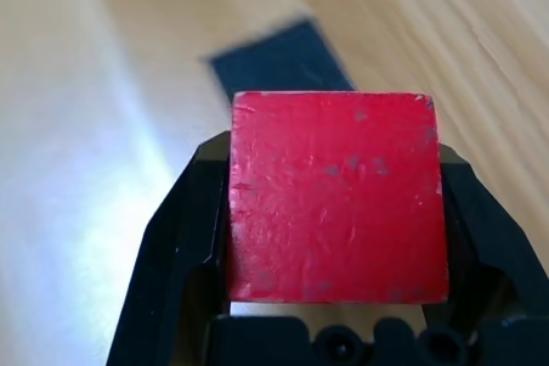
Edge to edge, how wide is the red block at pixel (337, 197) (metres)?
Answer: 0.043 m
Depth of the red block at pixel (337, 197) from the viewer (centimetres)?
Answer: 9.7 cm
